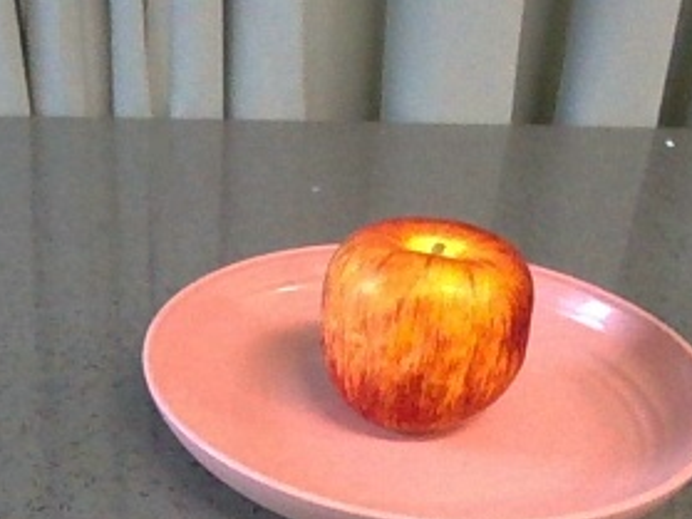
Input: Turn this picture through a full turn: is the plate at (606, 423) then on the right or left of it?
Output: right
Input: For a grab at the centre of this view, which way should the robot correct to get the plate at (606, 423), left or right?
Output: right
